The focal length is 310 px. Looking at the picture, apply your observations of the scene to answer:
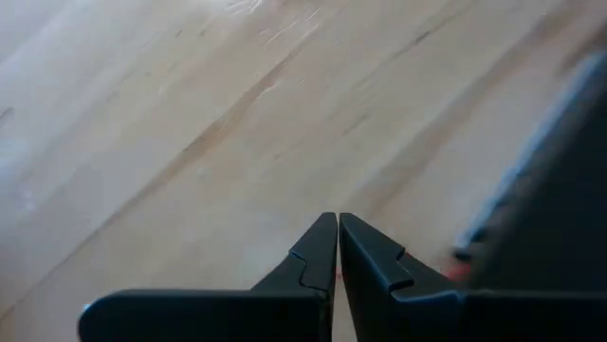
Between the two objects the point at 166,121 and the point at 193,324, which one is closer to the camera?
the point at 193,324

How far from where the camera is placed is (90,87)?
214 millimetres

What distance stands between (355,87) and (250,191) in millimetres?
80

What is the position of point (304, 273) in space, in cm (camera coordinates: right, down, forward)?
(0.0, 2.1, 6.3)

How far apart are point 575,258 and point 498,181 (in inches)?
1.53

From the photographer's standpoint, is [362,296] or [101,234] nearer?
[362,296]

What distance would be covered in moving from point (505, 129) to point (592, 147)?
0.108 ft

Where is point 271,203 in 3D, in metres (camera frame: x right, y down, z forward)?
(-0.018, 0.016, 0.160)

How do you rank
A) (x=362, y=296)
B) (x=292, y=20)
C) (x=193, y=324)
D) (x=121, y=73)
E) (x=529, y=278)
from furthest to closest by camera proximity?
(x=121, y=73) > (x=292, y=20) > (x=529, y=278) > (x=362, y=296) > (x=193, y=324)

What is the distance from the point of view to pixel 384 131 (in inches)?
6.17

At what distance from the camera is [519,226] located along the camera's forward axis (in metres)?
0.125

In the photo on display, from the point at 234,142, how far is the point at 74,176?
0.366ft

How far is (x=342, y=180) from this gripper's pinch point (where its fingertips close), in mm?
48

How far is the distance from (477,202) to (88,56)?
270 mm

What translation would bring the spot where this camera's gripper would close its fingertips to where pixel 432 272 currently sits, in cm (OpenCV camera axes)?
(1.7, 0.2, -4.5)

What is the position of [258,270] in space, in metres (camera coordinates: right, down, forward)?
(-0.023, 0.048, 0.152)

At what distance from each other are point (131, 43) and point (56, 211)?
0.124 metres

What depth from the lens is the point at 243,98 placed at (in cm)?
18.2

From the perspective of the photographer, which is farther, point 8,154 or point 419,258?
point 8,154

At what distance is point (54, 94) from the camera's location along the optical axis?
22.0 centimetres

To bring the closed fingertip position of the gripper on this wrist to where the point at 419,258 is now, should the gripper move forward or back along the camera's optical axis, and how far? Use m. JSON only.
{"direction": "forward", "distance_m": 0.026}

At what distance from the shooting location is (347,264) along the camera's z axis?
8.7 centimetres

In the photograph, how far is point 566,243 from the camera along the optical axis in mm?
119

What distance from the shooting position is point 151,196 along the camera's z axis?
17.8cm

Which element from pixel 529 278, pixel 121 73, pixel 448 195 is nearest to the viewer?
pixel 529 278

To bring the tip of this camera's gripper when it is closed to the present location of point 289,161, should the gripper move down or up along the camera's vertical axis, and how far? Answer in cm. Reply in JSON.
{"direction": "up", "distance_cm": 2.5}

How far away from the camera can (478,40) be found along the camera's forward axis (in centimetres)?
15.9
